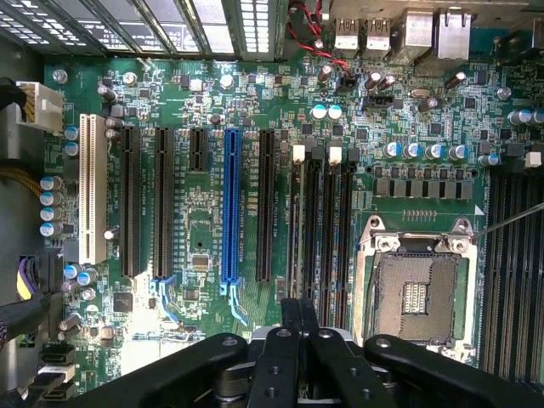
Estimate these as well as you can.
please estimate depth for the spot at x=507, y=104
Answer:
The spot at x=507, y=104 sits about 205 millimetres away.
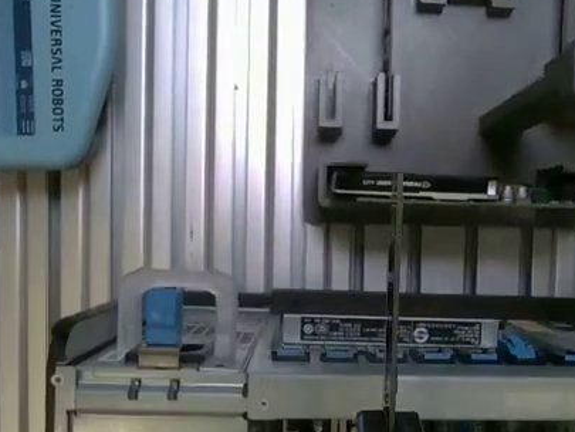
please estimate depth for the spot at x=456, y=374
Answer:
The spot at x=456, y=374 sits about 208 millimetres away.
